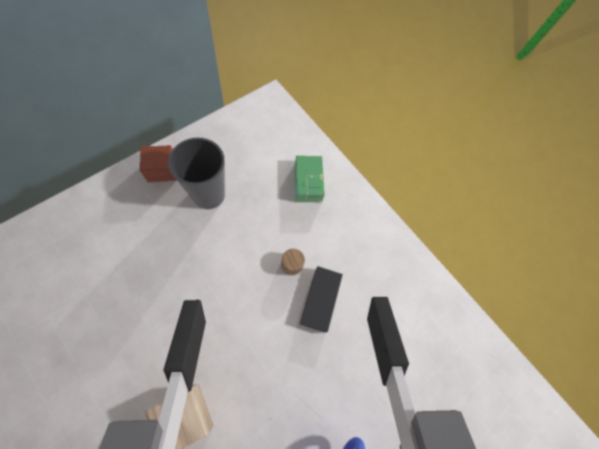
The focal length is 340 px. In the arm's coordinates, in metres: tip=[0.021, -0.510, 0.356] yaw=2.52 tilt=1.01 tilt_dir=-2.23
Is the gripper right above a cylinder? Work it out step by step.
Cylinder: pixel (292, 262)
Spot straight below the gripper: (272, 339)
Error right in the image ≈ 0.025 m
Error up in the image ≈ 0.093 m
Image right, in the arm's axes = (cos(yaw), sin(yaw)) = (cos(2.52), sin(2.52)) = (-0.813, 0.582)
Image up, in the arm's axes = (-sin(yaw), cos(yaw)) = (-0.582, -0.813)
Move = error right × image right + error up × image up = 0.025 × (-0.813, 0.582) + 0.093 × (-0.582, -0.813) = (-0.074, -0.061) m
Target = tip + move = (0.021, -0.510) + (-0.074, -0.061) = (-0.053, -0.571) m
Length of the move = √((-0.074)² + (-0.061)²) = 0.096 m
Lined up (within 0.02 m)? 0.096 ≥ 0.02, so no
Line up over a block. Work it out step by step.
Block: pixel (321, 299)
Spot straight below the gripper: (272, 339)
Error right in the image ≈ 0.061 m
Error up in the image ≈ 0.046 m
Image right, in the arm's axes = (cos(yaw), sin(yaw)) = (cos(2.52), sin(2.52)) = (-0.813, 0.582)
Image up, in the arm's axes = (-sin(yaw), cos(yaw)) = (-0.582, -0.813)
Move = error right × image right + error up × image up = 0.061 × (-0.813, 0.582) + 0.046 × (-0.582, -0.813) = (-0.076, -0.002) m
Target = tip + move = (0.021, -0.510) + (-0.076, -0.002) = (-0.055, -0.512) m
Length of the move = √((-0.076)² + (-0.002)²) = 0.076 m
Lined up to begin with (within 0.02 m)? 0.076 ≥ 0.02, so no
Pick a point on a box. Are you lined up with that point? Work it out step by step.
Box: pixel (309, 179)
Spot straight below the gripper: (272, 339)
Error right in the image ≈ 0.051 m
Error up in the image ≈ 0.215 m
Image right, in the arm's axes = (cos(yaw), sin(yaw)) = (cos(2.52), sin(2.52)) = (-0.813, 0.582)
Image up, in the arm's axes = (-sin(yaw), cos(yaw)) = (-0.582, -0.813)
Move = error right × image right + error up × image up = 0.051 × (-0.813, 0.582) + 0.215 × (-0.582, -0.813) = (-0.167, -0.145) m
Target = tip + move = (0.021, -0.510) + (-0.167, -0.145) = (-0.146, -0.655) m
Length of the move = √((-0.167)² + (-0.145)²) = 0.221 m
Lined up (within 0.02 m)? 0.221 ≥ 0.02, so no
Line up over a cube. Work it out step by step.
Cube: pixel (191, 418)
Spot straight below the gripper: (272, 339)
Error right in the image ≈ -0.084 m
Error up in the image ≈ -0.076 m
Image right, in the arm's axes = (cos(yaw), sin(yaw)) = (cos(2.52), sin(2.52)) = (-0.813, 0.582)
Image up, in the arm's axes = (-sin(yaw), cos(yaw)) = (-0.582, -0.813)
Move = error right × image right + error up × image up = -0.084 × (-0.813, 0.582) + (-0.076) × (-0.582, -0.813) = (0.113, 0.013) m
Target = tip + move = (0.021, -0.510) + (0.113, 0.013) = (0.134, -0.497) m
Length of the move = √(0.113² + 0.013²) = 0.114 m
Lined up to begin with (within 0.02 m)? 0.114 ≥ 0.02, so no
